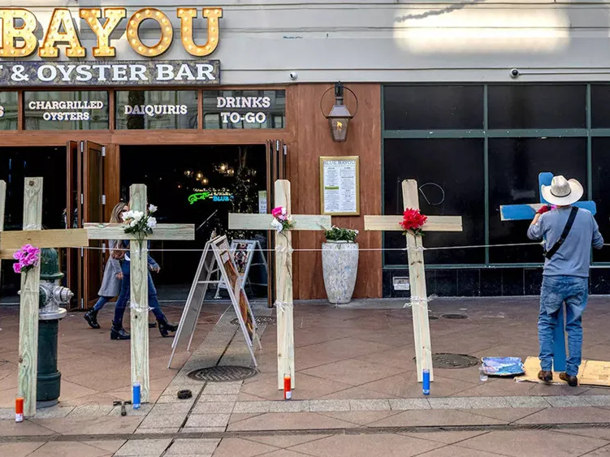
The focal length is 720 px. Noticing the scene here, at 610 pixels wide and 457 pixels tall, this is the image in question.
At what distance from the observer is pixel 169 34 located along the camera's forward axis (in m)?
11.9

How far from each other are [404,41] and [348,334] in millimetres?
5501

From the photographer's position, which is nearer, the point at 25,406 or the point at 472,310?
the point at 25,406

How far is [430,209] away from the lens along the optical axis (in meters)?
12.1

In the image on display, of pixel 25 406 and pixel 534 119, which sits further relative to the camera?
pixel 534 119

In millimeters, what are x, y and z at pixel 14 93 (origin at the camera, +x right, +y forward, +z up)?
(-4843, 12315, 2251)

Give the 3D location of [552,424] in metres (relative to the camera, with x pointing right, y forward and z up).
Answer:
(1.90, 5.44, -1.50)

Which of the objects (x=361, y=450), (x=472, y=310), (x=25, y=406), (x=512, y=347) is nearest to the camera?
(x=361, y=450)

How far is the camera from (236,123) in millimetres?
12198

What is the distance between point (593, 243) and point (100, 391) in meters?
4.75

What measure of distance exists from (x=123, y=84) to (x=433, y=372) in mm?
7581

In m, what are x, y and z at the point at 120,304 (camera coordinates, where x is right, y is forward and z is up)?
(-2.25, 8.97, -0.93)

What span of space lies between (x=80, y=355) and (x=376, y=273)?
5392 mm

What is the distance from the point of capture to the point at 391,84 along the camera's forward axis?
12149 millimetres

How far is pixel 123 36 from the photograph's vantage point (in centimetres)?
1207

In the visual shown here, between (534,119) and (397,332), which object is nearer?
(397,332)

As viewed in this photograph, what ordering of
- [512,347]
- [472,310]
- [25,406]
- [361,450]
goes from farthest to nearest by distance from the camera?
[472,310] → [512,347] → [25,406] → [361,450]

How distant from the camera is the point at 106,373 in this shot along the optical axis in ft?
24.1

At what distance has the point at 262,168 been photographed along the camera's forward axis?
13.7 meters

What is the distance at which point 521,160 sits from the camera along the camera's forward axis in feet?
39.5

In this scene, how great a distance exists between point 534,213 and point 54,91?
340 inches

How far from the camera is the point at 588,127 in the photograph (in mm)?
12004

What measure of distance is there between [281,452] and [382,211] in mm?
7465
